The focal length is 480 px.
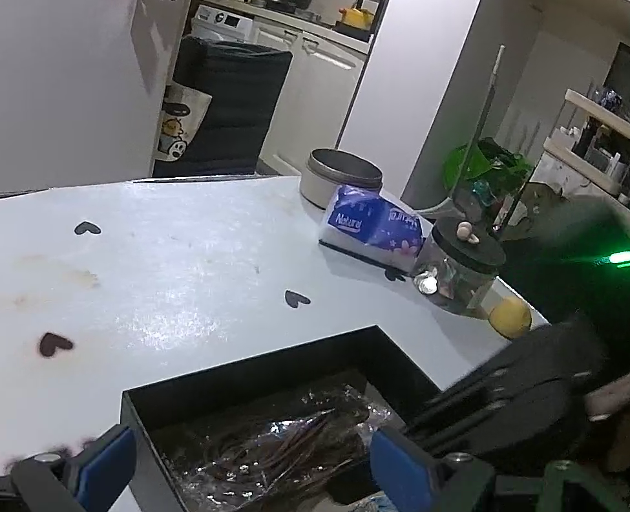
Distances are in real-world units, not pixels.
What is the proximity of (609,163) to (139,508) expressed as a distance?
168.2cm

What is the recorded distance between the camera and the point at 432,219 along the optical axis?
187.0 centimetres

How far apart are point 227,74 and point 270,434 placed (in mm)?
1204

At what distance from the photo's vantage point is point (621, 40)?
1.544m

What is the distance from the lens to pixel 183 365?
13.60 inches

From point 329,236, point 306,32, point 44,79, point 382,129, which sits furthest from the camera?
point 306,32

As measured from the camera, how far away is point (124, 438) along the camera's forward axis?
0.116 m

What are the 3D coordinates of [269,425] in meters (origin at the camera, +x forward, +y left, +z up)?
(0.274, 0.026, -0.100)

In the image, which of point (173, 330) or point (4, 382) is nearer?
point (4, 382)

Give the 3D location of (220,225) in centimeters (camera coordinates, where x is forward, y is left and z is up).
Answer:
(54.0, 10.6, 3.6)

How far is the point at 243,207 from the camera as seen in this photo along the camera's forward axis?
59.6 centimetres

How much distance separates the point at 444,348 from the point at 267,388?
0.808 ft

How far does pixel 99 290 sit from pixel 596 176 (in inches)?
62.43

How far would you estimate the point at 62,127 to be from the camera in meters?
1.005

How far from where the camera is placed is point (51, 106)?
95.8 centimetres

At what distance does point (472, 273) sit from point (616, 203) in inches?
48.35

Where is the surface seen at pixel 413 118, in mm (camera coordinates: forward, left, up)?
(1845, -399, 550)

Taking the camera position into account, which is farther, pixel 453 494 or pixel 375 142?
pixel 375 142

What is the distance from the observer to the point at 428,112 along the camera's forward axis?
70.56 inches

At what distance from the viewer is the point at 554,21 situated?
176.0 centimetres

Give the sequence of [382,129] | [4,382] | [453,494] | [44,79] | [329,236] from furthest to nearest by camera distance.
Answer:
1. [382,129]
2. [44,79]
3. [329,236]
4. [4,382]
5. [453,494]

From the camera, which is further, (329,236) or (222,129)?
(222,129)

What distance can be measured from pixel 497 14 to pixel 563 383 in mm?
1885
